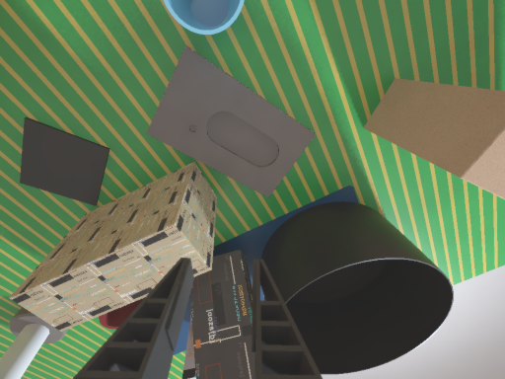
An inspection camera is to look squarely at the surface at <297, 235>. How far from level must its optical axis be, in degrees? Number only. 2
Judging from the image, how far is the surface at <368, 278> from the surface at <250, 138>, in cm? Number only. 37
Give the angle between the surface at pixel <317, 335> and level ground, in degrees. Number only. 88
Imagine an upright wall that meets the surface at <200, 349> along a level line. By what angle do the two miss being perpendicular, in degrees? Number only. 59
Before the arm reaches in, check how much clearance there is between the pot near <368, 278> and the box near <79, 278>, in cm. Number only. 11
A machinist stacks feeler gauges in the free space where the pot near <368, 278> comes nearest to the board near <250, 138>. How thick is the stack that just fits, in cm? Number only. 6
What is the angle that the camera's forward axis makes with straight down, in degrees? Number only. 29
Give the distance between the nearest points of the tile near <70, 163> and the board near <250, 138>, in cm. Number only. 6
